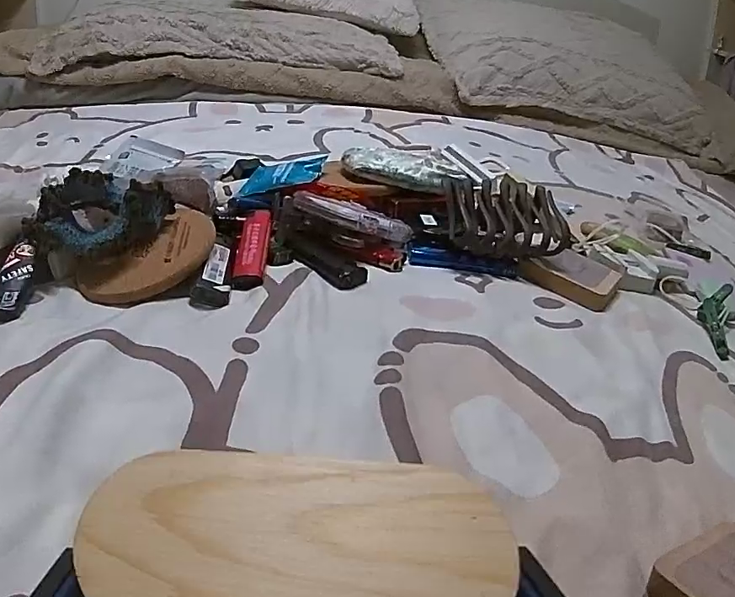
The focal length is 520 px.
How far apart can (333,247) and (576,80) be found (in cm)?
86.0

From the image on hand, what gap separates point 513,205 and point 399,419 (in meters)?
0.220

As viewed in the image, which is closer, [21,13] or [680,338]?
[680,338]

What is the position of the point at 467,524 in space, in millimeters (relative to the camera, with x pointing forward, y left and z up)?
(96, -21, -44)

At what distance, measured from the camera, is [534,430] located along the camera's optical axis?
0.756 feet

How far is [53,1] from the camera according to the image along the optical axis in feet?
3.300

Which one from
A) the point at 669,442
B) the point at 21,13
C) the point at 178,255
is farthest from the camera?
the point at 21,13

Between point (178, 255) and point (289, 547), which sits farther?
point (178, 255)

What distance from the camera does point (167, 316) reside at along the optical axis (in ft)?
0.907

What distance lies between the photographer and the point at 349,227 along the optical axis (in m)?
0.350

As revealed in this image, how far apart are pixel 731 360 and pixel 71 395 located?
17.27 inches

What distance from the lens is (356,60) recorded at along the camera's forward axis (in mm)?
874

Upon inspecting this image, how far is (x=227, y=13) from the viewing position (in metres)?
0.862

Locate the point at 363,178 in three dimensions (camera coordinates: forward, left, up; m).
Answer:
(0.435, 0.002, 0.103)

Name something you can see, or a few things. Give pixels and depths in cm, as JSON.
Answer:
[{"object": "pale oval wooden board", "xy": [297, 564], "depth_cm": 8.5}, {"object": "bedspread", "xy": [381, 358], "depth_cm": 26.4}]

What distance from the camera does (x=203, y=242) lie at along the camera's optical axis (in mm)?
315

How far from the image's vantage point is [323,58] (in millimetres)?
862

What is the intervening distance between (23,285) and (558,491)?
316 millimetres
